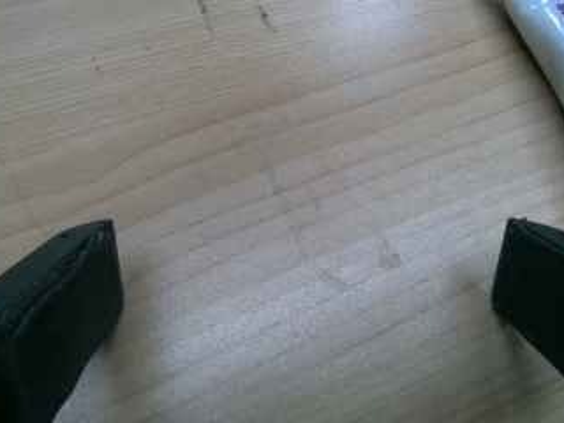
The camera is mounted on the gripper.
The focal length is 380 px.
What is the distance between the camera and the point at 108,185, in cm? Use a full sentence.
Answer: The depth of the point at 108,185 is 11.1 centimetres.
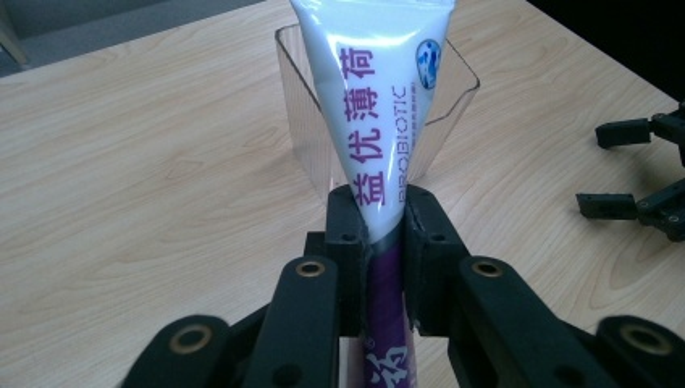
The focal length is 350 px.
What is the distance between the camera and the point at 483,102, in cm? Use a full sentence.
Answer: The depth of the point at 483,102 is 37.0 centimetres.
